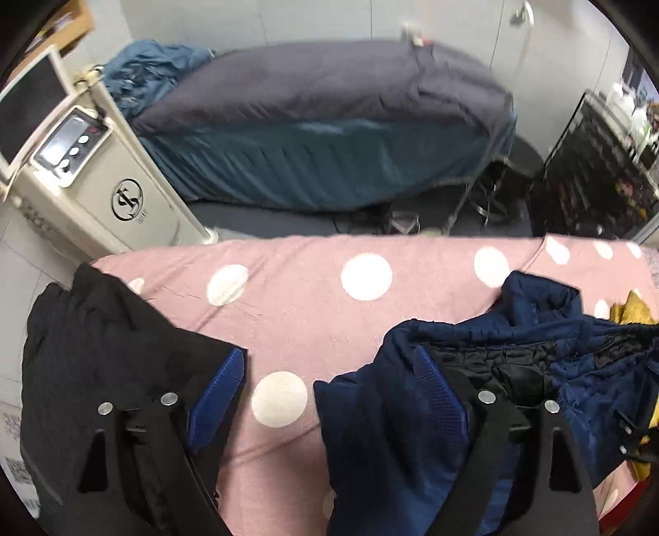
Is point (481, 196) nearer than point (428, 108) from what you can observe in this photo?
No

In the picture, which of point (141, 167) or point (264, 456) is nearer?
point (264, 456)

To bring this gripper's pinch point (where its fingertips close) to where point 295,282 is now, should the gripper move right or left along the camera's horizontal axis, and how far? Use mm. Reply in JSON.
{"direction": "left", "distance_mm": 45}

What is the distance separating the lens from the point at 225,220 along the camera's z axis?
1.184 meters

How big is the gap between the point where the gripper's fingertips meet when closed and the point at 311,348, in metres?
0.182

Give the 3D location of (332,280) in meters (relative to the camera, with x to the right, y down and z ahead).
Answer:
(0.005, 0.004, 0.345)

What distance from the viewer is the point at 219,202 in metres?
1.236

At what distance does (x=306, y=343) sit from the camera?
30.7cm

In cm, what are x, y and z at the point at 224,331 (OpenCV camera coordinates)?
(-14.1, 7.3, 31.9)

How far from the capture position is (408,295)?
32.9 cm

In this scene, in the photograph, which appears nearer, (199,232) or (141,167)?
(141,167)

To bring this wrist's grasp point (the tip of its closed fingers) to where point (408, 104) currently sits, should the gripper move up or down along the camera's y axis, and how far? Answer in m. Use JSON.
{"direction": "up", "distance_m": 0.490}

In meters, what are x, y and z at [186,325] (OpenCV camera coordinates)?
(-0.207, 0.070, 0.324)

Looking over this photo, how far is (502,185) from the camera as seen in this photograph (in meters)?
1.047

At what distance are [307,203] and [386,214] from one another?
0.342 meters

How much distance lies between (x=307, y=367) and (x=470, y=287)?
253 millimetres

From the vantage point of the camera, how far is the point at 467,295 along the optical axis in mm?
322

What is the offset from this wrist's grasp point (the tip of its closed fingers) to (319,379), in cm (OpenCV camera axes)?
(-1.0, 8.6, 15.6)

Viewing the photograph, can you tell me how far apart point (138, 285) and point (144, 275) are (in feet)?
0.070

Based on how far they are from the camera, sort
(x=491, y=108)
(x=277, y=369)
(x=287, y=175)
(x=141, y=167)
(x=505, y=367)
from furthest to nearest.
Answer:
(x=287, y=175) → (x=141, y=167) → (x=491, y=108) → (x=277, y=369) → (x=505, y=367)

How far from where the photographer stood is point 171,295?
13.69 inches

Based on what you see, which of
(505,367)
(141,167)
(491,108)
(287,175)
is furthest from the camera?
(287,175)

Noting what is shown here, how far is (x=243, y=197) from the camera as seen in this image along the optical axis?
1.130m

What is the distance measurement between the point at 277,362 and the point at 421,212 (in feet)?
3.095

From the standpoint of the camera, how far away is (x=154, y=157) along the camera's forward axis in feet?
3.126

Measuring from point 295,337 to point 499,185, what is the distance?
4.298 ft

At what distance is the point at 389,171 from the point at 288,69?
550 mm
